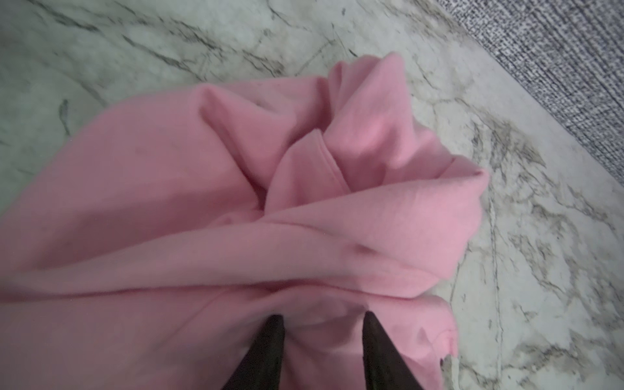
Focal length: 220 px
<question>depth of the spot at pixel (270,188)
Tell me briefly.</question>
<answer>The spot at pixel (270,188) is at a depth of 9.4 cm.</answer>
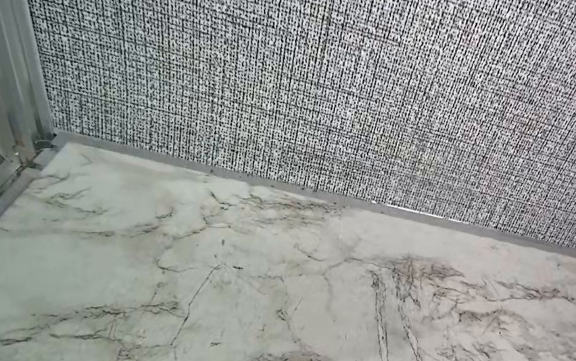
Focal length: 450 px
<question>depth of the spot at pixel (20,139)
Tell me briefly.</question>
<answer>The spot at pixel (20,139) is at a depth of 56.4 cm.</answer>
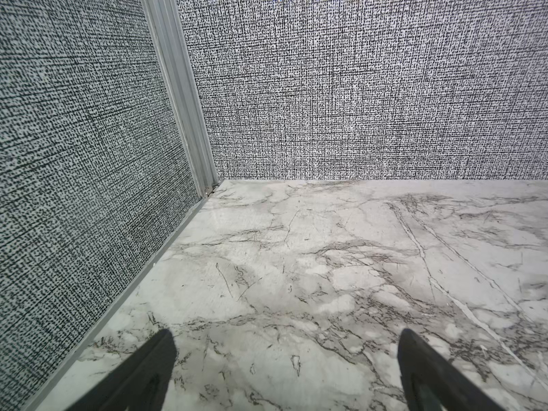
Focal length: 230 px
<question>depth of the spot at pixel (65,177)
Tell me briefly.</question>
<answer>The spot at pixel (65,177) is at a depth of 28.3 cm.</answer>
